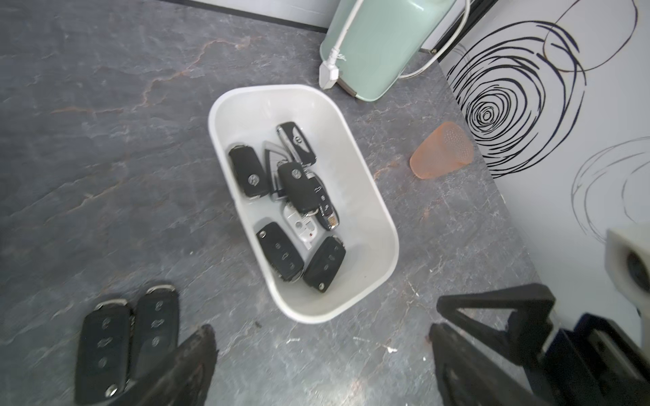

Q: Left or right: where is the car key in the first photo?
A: left
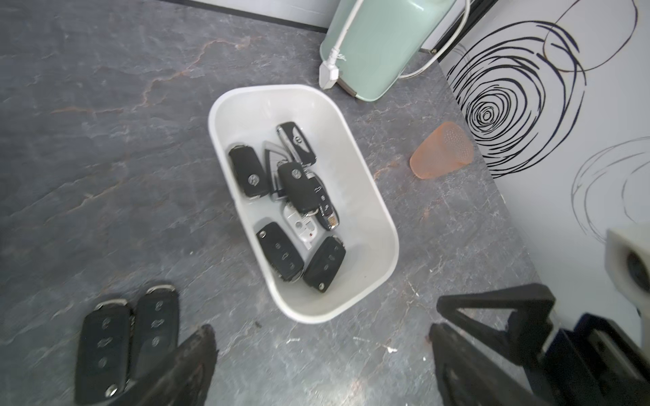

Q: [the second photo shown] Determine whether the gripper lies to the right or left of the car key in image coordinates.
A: right
